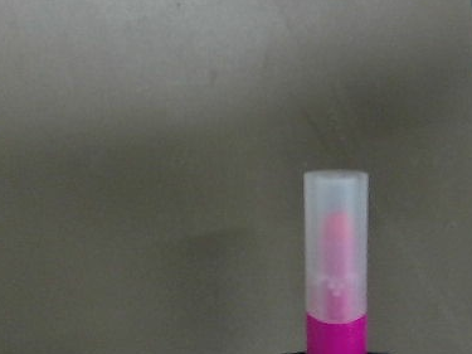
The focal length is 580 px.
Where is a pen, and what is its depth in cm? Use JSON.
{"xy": [335, 195], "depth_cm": 14.4}
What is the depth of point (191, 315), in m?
0.200
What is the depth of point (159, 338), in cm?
20.1
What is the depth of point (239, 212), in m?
0.195
